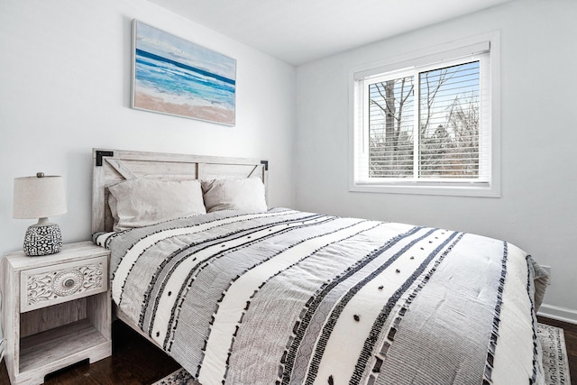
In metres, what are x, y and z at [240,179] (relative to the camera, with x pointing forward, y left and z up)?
(2.77, 0.44, 0.12)

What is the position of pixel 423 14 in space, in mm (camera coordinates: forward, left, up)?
(2604, -1164, 1534)

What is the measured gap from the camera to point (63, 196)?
172cm

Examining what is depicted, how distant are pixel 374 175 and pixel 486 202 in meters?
1.09

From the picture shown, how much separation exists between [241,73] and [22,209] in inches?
89.1

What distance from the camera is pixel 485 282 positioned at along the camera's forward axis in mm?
1074

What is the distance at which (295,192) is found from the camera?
3879mm

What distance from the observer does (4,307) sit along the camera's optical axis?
67.4 inches

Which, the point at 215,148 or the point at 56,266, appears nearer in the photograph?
the point at 56,266

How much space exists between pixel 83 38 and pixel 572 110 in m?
3.50

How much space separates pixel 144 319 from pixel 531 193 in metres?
2.80

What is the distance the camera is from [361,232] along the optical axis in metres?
1.87

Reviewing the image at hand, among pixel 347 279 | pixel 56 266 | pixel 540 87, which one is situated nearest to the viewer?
pixel 347 279

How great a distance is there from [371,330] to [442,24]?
2.95 meters

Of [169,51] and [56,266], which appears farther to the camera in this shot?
[169,51]

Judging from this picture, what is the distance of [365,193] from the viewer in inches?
128

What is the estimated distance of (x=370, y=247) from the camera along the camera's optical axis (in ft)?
4.91

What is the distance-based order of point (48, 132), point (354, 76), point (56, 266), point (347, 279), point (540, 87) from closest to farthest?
1. point (347, 279)
2. point (56, 266)
3. point (48, 132)
4. point (540, 87)
5. point (354, 76)

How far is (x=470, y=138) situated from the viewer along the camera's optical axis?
271 centimetres

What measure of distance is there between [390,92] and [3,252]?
3415 millimetres

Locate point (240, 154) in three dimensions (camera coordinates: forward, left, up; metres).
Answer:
(3.19, 0.51, 0.40)

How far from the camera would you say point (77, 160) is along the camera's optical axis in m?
2.06

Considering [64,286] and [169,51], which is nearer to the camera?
[64,286]
